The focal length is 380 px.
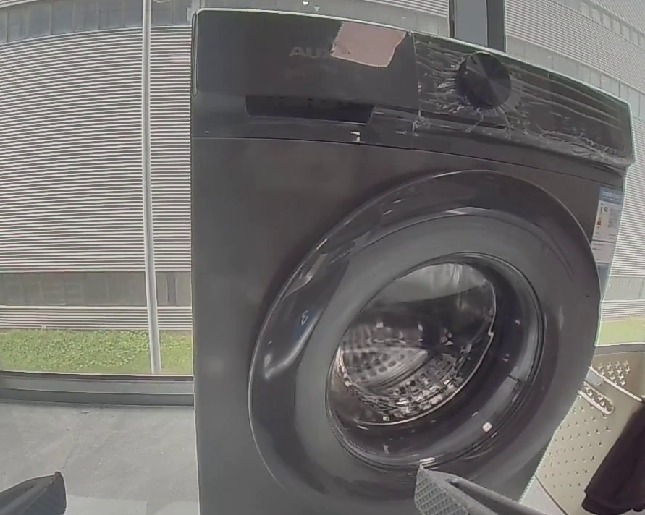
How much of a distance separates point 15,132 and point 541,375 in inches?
48.70

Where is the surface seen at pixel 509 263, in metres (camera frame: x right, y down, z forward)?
(0.214, 0.004, 0.421)

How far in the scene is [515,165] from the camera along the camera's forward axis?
0.408 metres

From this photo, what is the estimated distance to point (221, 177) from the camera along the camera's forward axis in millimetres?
331

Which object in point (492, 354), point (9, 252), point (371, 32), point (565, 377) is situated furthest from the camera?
point (9, 252)

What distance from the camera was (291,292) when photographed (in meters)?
0.342

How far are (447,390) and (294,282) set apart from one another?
368 mm

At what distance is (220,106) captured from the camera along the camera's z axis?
314 millimetres

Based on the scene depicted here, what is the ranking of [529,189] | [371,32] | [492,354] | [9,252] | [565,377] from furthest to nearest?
1. [9,252]
2. [492,354]
3. [565,377]
4. [529,189]
5. [371,32]

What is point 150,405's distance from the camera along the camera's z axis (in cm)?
97.1

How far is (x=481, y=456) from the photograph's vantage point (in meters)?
0.485

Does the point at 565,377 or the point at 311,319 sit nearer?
the point at 311,319

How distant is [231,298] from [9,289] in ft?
3.076

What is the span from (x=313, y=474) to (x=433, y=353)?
0.817ft

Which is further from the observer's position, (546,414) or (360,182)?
(546,414)

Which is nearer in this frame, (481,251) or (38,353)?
(481,251)

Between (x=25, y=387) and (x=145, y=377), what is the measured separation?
1.258 ft

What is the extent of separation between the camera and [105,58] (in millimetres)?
793

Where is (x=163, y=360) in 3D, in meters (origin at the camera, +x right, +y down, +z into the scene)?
(-0.465, 0.307, 1.017)

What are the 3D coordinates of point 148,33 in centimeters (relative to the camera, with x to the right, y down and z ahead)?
(-40.7, -57.8, 80.2)

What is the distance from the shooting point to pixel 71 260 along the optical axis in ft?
2.882

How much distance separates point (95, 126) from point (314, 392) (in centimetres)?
86.7

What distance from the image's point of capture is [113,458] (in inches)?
28.84
